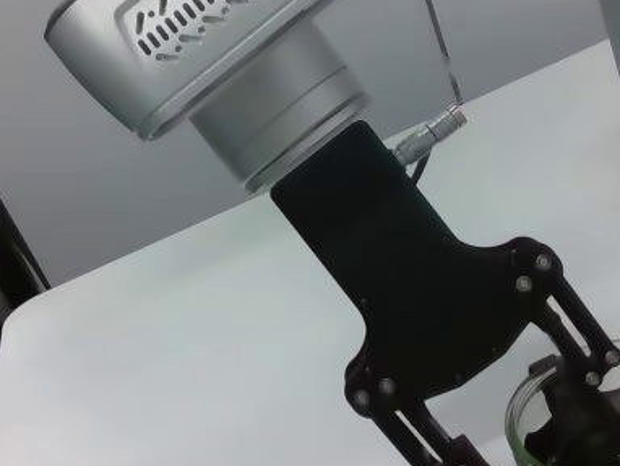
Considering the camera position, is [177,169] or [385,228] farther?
[177,169]

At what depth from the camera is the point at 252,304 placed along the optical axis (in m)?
0.568

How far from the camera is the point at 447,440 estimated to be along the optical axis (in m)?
0.338

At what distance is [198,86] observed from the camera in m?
0.283

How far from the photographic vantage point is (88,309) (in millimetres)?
642

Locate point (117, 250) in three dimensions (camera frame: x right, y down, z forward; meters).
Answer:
(-0.166, 0.015, 0.847)

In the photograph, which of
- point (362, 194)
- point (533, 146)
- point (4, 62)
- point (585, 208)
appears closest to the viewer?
point (362, 194)

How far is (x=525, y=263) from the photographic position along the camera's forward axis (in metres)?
0.322

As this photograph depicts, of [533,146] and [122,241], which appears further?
[122,241]

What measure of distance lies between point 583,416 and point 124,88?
0.201m

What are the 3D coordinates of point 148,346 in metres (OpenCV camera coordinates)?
(-0.094, 0.066, 0.572)

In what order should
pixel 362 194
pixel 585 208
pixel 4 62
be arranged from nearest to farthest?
1. pixel 362 194
2. pixel 585 208
3. pixel 4 62

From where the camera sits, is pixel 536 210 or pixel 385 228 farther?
pixel 536 210

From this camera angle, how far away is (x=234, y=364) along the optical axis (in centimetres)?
52.2

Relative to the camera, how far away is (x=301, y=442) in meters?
0.448

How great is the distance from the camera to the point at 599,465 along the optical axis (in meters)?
0.350

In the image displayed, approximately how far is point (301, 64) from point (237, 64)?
27 mm

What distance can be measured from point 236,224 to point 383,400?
35.3cm

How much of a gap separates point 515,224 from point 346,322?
108 mm

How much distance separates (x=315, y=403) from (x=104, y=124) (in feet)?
1.322

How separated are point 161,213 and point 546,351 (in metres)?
0.461

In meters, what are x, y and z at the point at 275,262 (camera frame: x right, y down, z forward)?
(-0.021, 0.018, 0.603)

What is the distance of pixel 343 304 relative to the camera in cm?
53.2
